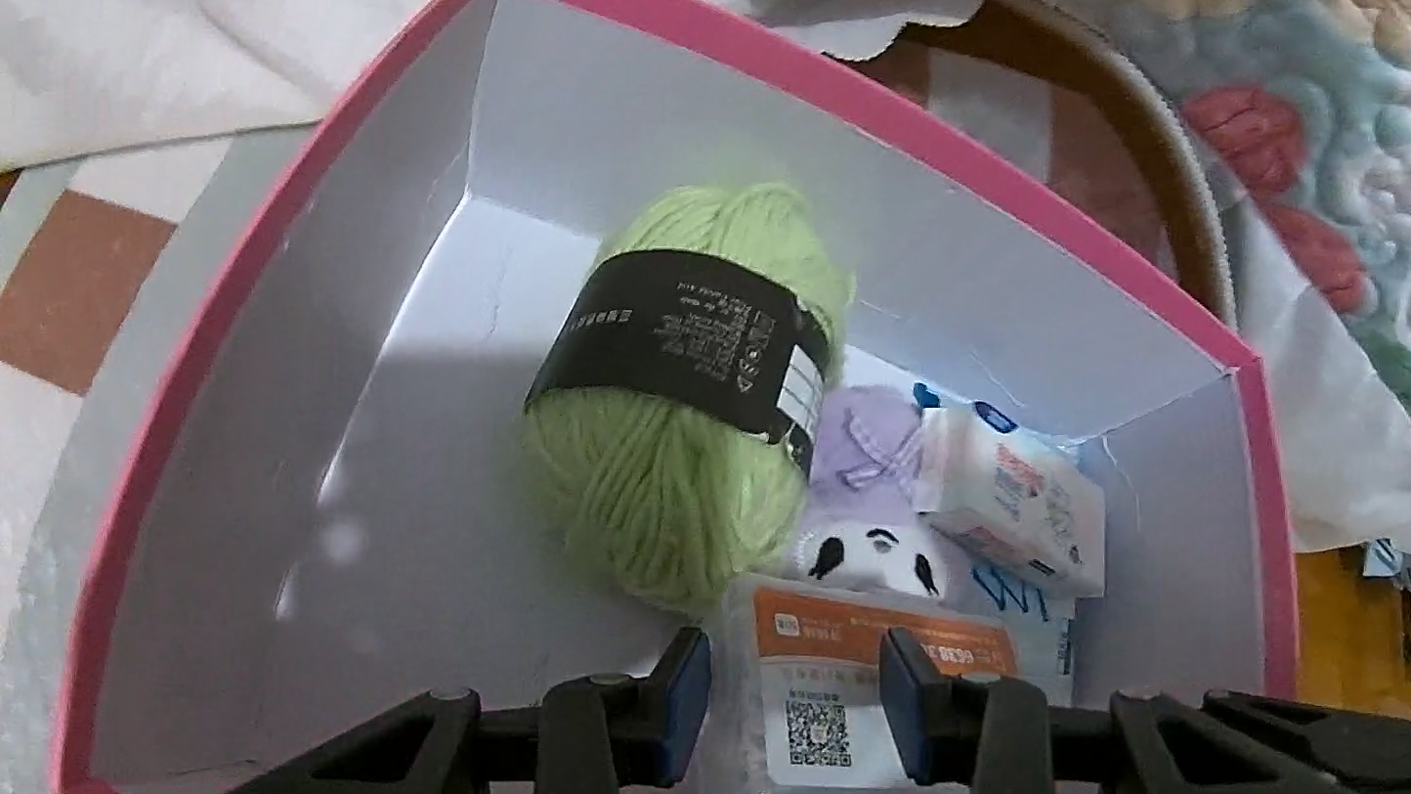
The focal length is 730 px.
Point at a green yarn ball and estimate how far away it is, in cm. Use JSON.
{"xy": [674, 480], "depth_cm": 16.1}
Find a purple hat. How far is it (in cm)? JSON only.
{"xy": [870, 551], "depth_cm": 20.7}
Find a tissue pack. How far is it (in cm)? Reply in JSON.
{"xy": [1015, 502], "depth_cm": 22.8}
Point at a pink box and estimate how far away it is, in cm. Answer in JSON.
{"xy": [879, 138], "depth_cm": 18.4}
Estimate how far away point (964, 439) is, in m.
0.226
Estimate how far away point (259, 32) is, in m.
0.161
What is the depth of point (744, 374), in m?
0.167
